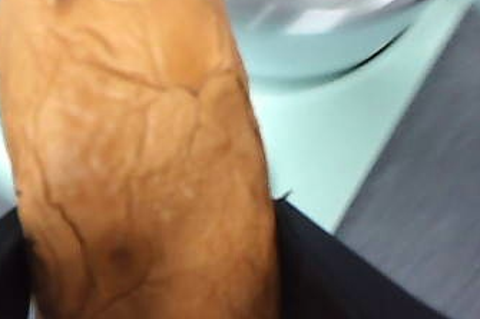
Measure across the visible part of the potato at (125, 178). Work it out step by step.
Physical span ≈ 4.3 cm
Edges: (16, 198), (264, 153)
Span in pixels = sqrt((264 - 16)^2 + (198 - 153)^2) = 252 px
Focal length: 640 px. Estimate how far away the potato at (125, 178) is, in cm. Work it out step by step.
Distance = focal length * physical span / span in pixels = 640 * 4.3 / 252 = 10.9 cm
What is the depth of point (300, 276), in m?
0.099
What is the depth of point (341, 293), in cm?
8.6
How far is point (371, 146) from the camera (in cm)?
28.6
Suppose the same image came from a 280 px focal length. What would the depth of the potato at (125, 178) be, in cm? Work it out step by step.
Distance = focal length * physical span / span in pixels = 280 * 4.3 / 252 = 4.8 cm
